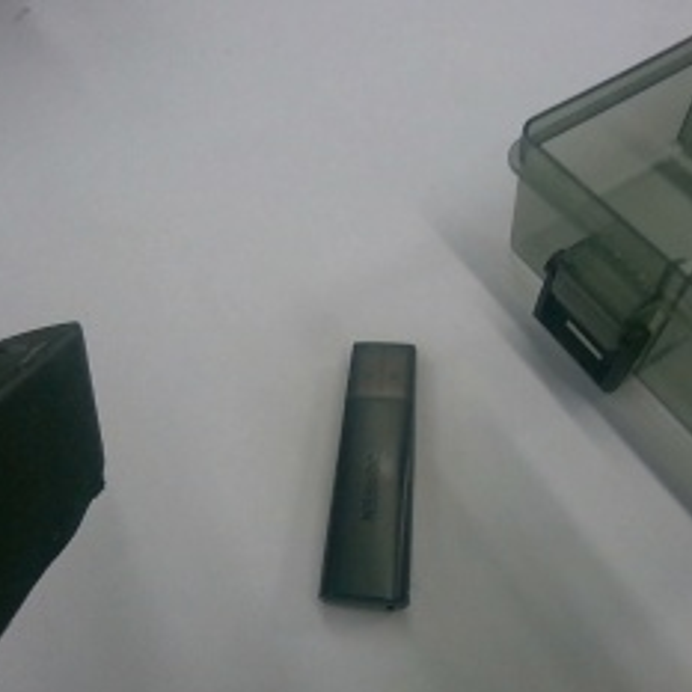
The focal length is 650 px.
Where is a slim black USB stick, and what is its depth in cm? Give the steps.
Pixel: (369, 518)
Endpoints: (364, 603), (374, 342)
Span in pixels = √((374 − 364)² + (603 − 342)²) = 261 px
Actual span ≈ 6.0 cm
Depth = focal length × actual span / span in pixels = 650 × 6.0 / 261 = 14.9 cm
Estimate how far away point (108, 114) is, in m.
0.219
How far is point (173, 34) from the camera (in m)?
0.240
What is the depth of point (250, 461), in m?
0.153
